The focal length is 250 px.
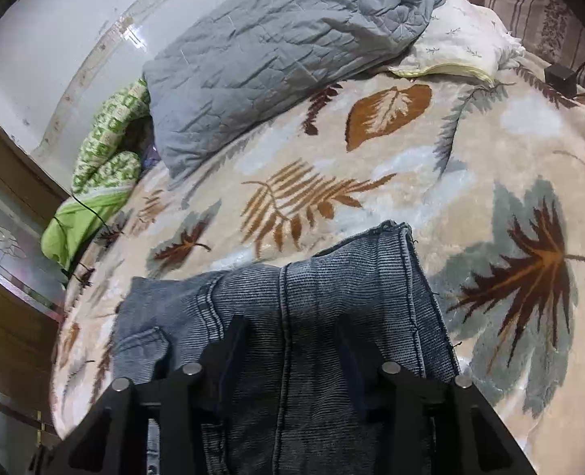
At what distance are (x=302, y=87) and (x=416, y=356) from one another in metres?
0.414

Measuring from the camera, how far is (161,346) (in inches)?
5.00

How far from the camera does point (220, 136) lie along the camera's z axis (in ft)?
1.403

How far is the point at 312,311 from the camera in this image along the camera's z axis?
0.345ft

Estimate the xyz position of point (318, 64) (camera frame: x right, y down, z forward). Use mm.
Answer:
(42, -279, 329)

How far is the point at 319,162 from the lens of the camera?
0.270 m

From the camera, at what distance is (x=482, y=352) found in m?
0.093

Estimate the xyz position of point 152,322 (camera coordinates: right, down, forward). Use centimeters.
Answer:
(-9.2, 5.4, 13.7)

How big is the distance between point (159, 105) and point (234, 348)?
1.852 ft

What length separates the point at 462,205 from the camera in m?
0.136

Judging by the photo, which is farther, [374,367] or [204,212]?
[204,212]

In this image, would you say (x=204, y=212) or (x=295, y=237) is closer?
(x=295, y=237)

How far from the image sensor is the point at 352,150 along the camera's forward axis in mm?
255

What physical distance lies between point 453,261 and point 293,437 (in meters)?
0.129

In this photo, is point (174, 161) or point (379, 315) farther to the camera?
point (174, 161)

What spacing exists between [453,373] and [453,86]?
34.0 centimetres

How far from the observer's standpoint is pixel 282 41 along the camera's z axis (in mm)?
311
